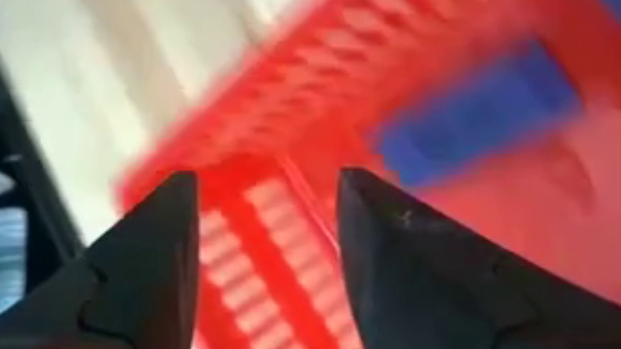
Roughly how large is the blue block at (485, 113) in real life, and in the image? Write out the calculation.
True span: about 4.9 cm
Opposite edges: (387, 163), (563, 75)
Span in pixels = sqrt((563 - 387)^2 + (163 - 75)^2) = 197 px
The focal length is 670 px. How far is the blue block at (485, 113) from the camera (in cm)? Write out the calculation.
Depth = focal length * true span / span in pixels = 670 * 4.9 / 197 = 16.7 cm
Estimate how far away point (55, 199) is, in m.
0.300
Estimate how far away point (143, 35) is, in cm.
24.4
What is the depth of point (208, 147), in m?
0.168
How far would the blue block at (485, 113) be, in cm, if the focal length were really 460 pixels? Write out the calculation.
Depth = focal length * true span / span in pixels = 460 * 4.9 / 197 = 11.4 cm
